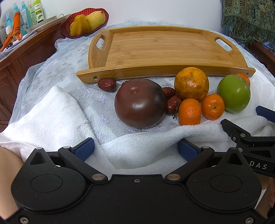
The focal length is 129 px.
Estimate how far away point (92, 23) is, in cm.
39.2
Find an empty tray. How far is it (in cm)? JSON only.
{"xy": [163, 50], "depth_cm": 26.3}
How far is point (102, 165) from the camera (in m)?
0.13
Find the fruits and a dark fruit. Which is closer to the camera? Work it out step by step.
Fruits: at (189, 96), depth ≈ 16.2 cm
Dark fruit: at (140, 103), depth ≈ 13.8 cm
Comparison: 13.8 < 16.2
Closer: dark fruit
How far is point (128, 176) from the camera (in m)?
0.06
